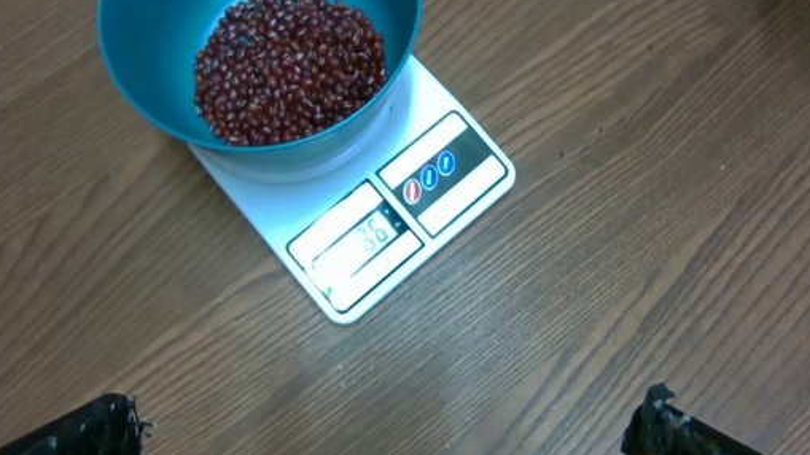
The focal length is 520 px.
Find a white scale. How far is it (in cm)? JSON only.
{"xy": [358, 210], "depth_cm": 32.5}
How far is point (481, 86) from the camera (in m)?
0.365
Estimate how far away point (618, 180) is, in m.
0.348
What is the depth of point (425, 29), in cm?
37.7
